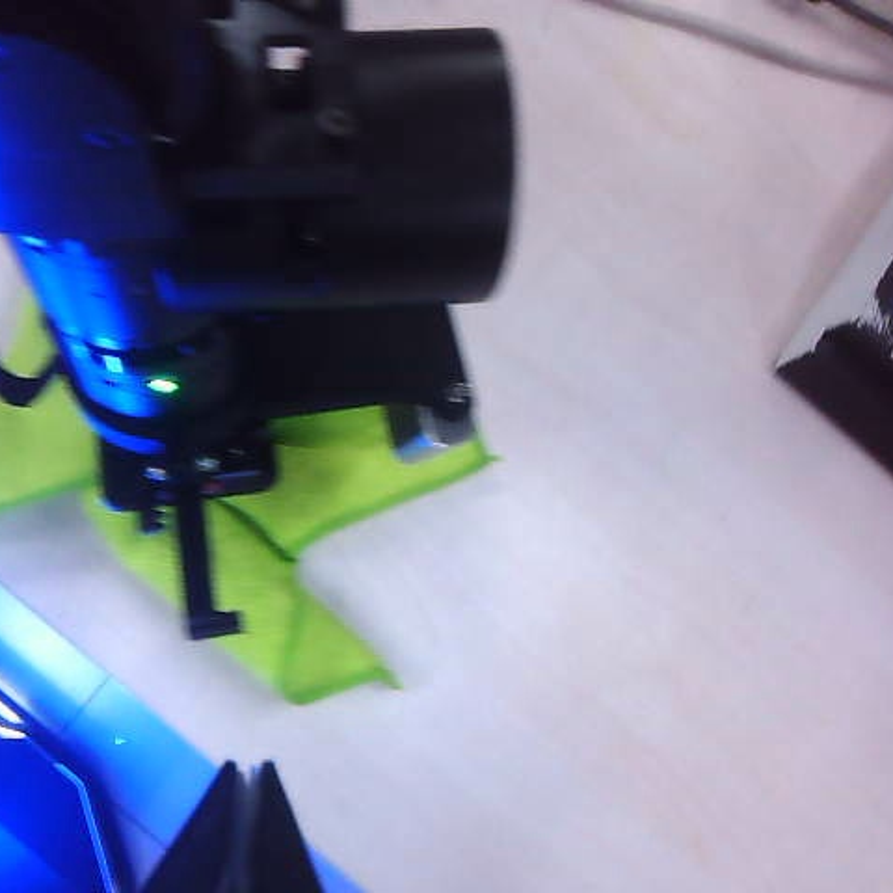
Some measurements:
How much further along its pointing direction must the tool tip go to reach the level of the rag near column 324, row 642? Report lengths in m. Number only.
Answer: 0.199
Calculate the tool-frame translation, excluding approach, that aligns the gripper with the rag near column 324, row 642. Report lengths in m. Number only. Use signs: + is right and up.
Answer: (0.005, -0.177)
